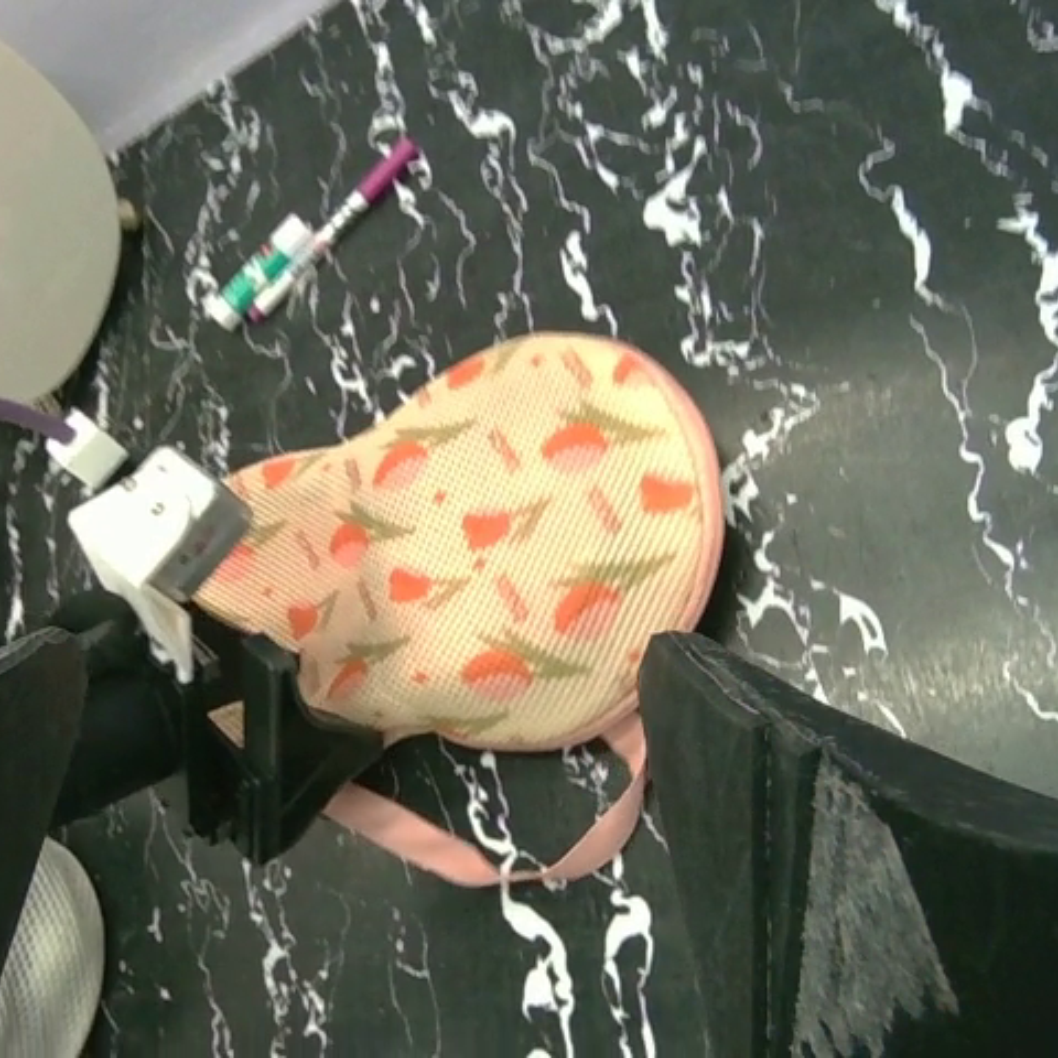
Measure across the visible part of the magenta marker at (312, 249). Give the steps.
Real span ≈ 14.3 cm
Opposite edges: (247, 318), (414, 145)
Span in pixels = √((414 − 247)² + (318 − 145)²) = 240 px
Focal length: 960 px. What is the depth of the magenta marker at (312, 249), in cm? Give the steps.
Depth = focal length × real span / span in pixels = 960 × 14.3 / 240 = 57.2 cm
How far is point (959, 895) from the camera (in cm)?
6.7
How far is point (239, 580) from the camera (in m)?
0.468
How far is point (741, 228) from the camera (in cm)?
44.2
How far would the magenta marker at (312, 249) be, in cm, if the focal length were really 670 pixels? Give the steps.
Depth = focal length × real span / span in pixels = 670 × 14.3 / 240 = 39.9 cm
